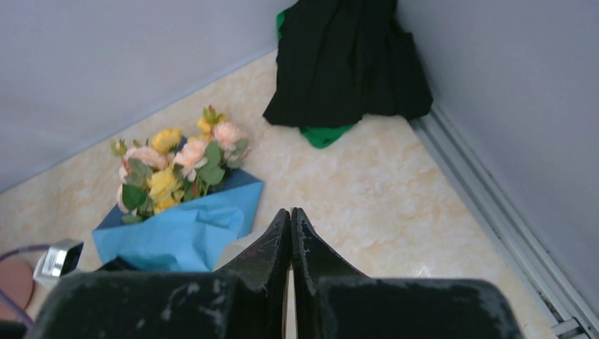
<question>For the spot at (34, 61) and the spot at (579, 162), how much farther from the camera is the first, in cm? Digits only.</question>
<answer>18.3</answer>
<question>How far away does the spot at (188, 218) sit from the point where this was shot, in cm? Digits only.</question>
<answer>47.1</answer>
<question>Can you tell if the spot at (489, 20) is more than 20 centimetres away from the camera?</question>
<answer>Yes</answer>
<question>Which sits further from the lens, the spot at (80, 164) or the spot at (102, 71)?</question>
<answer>spot at (80, 164)</answer>
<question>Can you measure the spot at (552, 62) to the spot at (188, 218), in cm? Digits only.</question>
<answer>49.0</answer>
